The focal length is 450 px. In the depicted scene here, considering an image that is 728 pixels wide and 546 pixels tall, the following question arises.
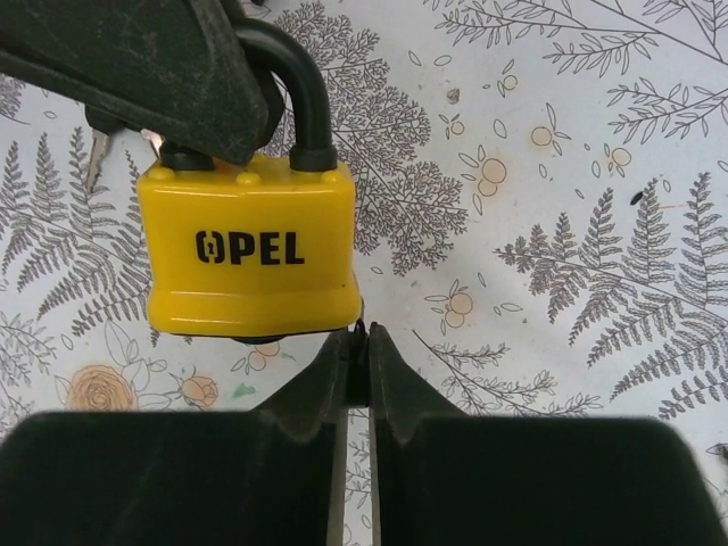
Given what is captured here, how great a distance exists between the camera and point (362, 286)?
20.7 cm

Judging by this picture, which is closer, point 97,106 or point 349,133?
point 97,106

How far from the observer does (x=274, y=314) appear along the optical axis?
9.6cm

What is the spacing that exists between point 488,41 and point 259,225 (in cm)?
15.4

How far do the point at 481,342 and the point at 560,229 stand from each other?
6.0 centimetres

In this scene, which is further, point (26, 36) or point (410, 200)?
point (410, 200)

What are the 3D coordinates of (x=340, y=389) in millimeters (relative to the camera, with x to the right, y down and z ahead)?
(-5, 23, 91)

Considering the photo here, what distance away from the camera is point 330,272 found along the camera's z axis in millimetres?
96

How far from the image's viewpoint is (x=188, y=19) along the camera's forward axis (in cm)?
7.3

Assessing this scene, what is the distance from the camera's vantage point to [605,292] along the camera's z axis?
192 millimetres

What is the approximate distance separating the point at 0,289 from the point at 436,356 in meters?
0.23

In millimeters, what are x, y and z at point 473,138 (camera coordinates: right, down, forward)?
(47, -61, 193)

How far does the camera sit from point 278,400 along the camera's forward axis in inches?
3.33

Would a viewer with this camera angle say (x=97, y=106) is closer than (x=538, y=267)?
Yes

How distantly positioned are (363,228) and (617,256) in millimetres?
110

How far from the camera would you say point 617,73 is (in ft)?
0.60

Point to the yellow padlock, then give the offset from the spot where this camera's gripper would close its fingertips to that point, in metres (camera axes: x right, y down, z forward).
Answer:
[250, 250], offset (-0.021, -0.025, -0.059)

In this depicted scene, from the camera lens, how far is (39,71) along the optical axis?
0.234 ft
